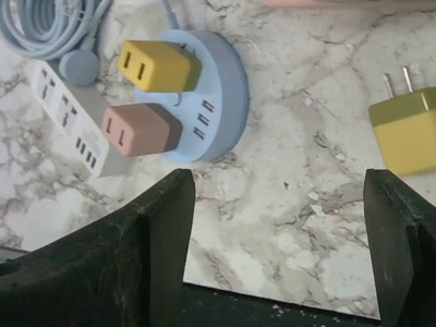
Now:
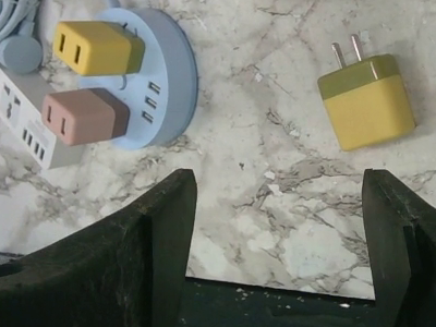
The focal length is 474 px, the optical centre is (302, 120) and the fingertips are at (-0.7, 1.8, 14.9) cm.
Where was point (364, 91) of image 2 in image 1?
[413, 121]
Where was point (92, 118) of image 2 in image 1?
[148, 131]
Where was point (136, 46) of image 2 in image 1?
[194, 66]
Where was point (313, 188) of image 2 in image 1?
[356, 211]
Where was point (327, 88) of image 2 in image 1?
[377, 116]
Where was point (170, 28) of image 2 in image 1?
[226, 51]
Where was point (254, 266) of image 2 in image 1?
[292, 284]
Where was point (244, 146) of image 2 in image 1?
[290, 167]
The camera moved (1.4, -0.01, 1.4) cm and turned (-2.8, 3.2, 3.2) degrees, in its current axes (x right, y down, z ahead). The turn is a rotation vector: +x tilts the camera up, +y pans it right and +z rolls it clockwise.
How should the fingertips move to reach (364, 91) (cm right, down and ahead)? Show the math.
Match in image 1: (413, 121)
Lens distortion: small
Without the rotation = (413, 121) rotated by (2.8, -3.2, -3.2) degrees = (385, 93)
Shift in x = 385 - 364 = 21 px
Pixels from centre = 385 - 302 = 83 px
Depth = (focal length * move right - pixels from centre * move ahead) / shift = (474 * 1.4 - 83 * 1.4) / 21 = (663.6 - 116.2) / 21 = 547.4 / 21 = 26.1 cm
Right of the camera = (x - centre x) * depth / focal length = (364 - 302) * 26.1 / 474 = 3.4 cm
Down from the camera = (y - centre y) * depth / focal length = (91 - 120) * 26.1 / 474 = -1.6 cm
From the fingertips = (right, down, depth) - fingertips = (3.4, -1.6, 26.1) - (-0.7, 1.8, 14.9) = (4.1, -3.4, 11.2) cm
Between the fingers? no
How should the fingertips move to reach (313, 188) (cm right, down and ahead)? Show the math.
Match in image 1: (356, 211)
Lens distortion: small
Without the rotation = (356, 211) rotated by (2.8, -3.2, -3.2) degrees = (333, 184)
Shift in x = 333 - 313 = 20 px
Pixels from centre = 333 - 302 = 31 px
Depth = (focal length * move right - pixels from centre * move ahead) / shift = (474 * 1.4 - 31 * 1.4) / 20 = (663.6 - 43.4) / 20 = 620.2 / 20 = 31.0 cm
Right of the camera = (x - centre x) * depth / focal length = (313 - 302) * 31.0 / 474 = 0.7 cm
Down from the camera = (y - centre y) * depth / focal length = (188 - 120) * 31.0 / 474 = 4.4 cm
From the fingertips = (right, down, depth) - fingertips = (0.7, 4.4, 31.0) - (-0.7, 1.8, 14.9) = (1.4, 2.6, 16.1) cm
Between the fingers? no
